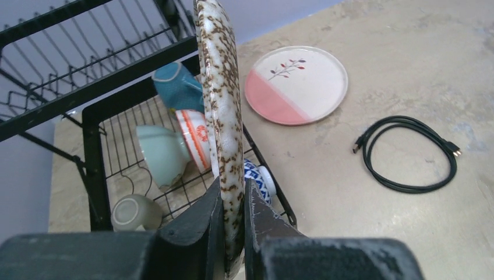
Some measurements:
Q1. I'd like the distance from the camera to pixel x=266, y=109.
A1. Roughly 50.5 centimetres.

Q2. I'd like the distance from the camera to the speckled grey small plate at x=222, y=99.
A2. Roughly 10.8 centimetres.

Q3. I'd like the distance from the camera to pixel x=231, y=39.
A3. Roughly 12.2 centimetres.

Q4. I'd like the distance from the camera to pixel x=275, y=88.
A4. Roughly 52.9 centimetres.

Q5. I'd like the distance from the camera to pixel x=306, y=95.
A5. Roughly 50.6 centimetres.

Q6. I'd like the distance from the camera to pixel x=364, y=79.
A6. Roughly 50.5 centimetres.

